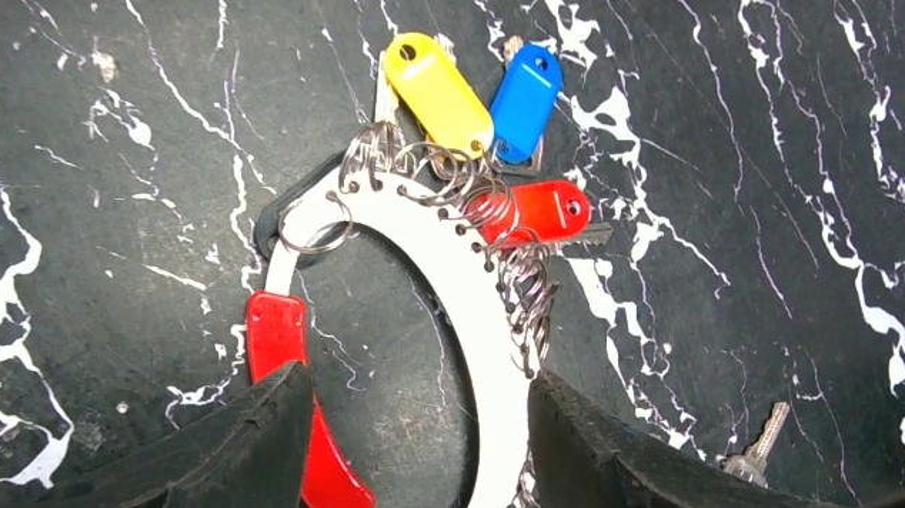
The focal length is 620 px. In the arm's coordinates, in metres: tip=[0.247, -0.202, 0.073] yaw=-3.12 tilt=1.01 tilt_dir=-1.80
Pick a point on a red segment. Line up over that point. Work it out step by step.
Red segment: pixel (339, 497)
Where the gripper would land: (355, 370)
Offset right in the picture ≈ -0.007 m
Offset up in the picture ≈ -0.039 m
Picture right, in the arm's axes = (cos(yaw), sin(yaw)) = (cos(-3.12), sin(-3.12)) = (-1.000, -0.022)
Picture up, in the arm's axes = (-sin(yaw), cos(yaw)) = (0.022, -1.000)
Move = offset right × picture right + offset up × picture up = -0.007 × (-1.000, -0.022) + (-0.039) × (0.022, -1.000) = (0.006, 0.039) m
Target = tip + move = (0.247, -0.202) + (0.006, 0.039) = (0.253, -0.163) m
Length of the move = √(0.006² + 0.039²) = 0.039 m
Lined up to begin with (within 0.02 m)? 0.039 ≥ 0.02, so no
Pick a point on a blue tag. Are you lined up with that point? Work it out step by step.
Blue tag: pixel (524, 100)
Where the gripper would land: (355, 370)
Offset right in the picture ≈ 0.059 m
Offset up in the picture ≈ 0.098 m
Picture right, in the arm's axes = (cos(yaw), sin(yaw)) = (cos(-3.12), sin(-3.12)) = (-1.000, -0.022)
Picture up, in the arm's axes = (-sin(yaw), cos(yaw)) = (0.022, -1.000)
Move = offset right × picture right + offset up × picture up = 0.059 × (-1.000, -0.022) + 0.098 × (0.022, -1.000) = (-0.057, -0.099) m
Target = tip + move = (0.247, -0.202) + (-0.057, -0.099) = (0.190, -0.301) m
Length of the move = √((-0.057)² + (-0.099)²) = 0.114 m
Lined up (within 0.02 m)? 0.114 ≥ 0.02, so no
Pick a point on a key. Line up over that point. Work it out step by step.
Key: pixel (751, 460)
Where the gripper would land: (355, 370)
Offset right in the picture ≈ 0.171 m
Offset up in the picture ≈ -0.039 m
Picture right, in the arm's axes = (cos(yaw), sin(yaw)) = (cos(-3.12), sin(-3.12)) = (-1.000, -0.022)
Picture up, in the arm's axes = (-sin(yaw), cos(yaw)) = (0.022, -1.000)
Move = offset right × picture right + offset up × picture up = 0.171 × (-1.000, -0.022) + (-0.039) × (0.022, -1.000) = (-0.172, 0.035) m
Target = tip + move = (0.247, -0.202) + (-0.172, 0.035) = (0.075, -0.167) m
Length of the move = √((-0.172)² + 0.035²) = 0.176 m
Lined up to begin with (within 0.02 m)? 0.176 ≥ 0.02, so no
